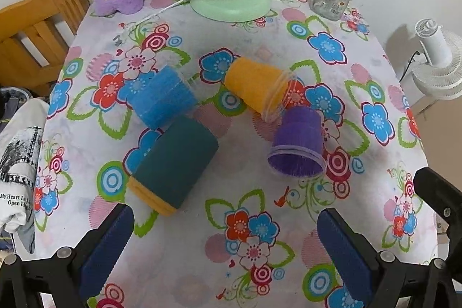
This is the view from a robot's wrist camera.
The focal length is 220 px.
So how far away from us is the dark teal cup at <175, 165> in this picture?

9.3in

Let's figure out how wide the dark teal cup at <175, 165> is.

2.6in

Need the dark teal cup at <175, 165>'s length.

4.3in

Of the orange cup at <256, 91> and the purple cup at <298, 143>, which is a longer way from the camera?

The orange cup

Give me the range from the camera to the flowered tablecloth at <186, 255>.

9.8in

